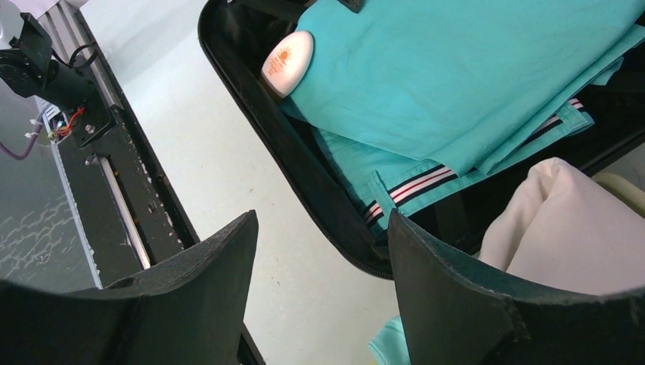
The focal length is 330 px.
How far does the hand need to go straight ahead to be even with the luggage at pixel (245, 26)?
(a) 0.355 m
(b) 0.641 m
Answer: a
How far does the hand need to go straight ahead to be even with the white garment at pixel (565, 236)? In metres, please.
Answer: 0.007 m
